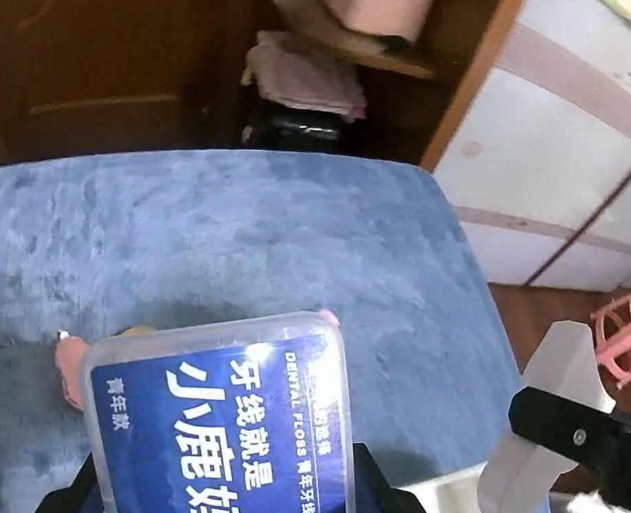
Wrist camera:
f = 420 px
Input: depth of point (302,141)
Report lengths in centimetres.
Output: 104.9 cm
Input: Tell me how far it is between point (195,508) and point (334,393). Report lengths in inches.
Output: 1.6 in
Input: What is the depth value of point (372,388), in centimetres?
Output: 35.5 cm
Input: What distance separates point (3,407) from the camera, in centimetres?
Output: 25.1 cm
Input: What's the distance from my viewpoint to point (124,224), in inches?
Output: 15.3 in
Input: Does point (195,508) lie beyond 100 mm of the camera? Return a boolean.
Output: false
